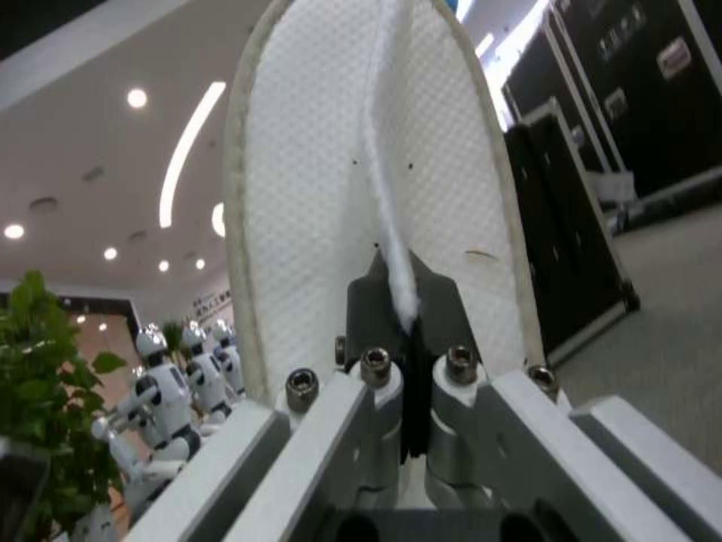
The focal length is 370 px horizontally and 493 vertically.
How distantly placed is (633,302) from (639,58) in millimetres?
1204

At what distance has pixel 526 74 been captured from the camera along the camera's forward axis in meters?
2.710

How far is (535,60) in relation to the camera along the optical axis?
2.592 metres

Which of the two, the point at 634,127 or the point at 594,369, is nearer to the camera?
the point at 594,369

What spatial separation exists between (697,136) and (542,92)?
1.018 m

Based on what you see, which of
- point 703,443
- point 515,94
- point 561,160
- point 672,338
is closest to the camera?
point 703,443

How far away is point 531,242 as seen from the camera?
1388 mm

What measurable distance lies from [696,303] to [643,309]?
0.186m

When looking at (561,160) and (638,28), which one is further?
(638,28)

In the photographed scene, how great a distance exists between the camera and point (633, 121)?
6.771 feet

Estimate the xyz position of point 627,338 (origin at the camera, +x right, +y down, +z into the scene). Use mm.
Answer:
(914, 170, 1224)

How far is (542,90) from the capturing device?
261.1 centimetres

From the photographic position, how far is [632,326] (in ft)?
4.176

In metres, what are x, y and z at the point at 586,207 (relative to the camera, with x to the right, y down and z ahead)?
(0.880, -0.190, 1.399)

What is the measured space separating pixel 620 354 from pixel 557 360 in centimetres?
20.6

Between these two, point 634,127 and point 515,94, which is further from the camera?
point 515,94

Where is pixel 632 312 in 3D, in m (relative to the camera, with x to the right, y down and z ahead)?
(1.038, 0.114, 1.367)

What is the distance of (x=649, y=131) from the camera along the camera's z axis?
2.000m

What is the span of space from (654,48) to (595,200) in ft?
3.296

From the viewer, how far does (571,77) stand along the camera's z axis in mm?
2346

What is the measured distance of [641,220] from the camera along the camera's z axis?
225.6 centimetres

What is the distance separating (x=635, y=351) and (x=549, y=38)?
1.945m

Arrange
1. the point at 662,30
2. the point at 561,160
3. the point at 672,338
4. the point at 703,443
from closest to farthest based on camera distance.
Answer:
the point at 703,443, the point at 672,338, the point at 561,160, the point at 662,30
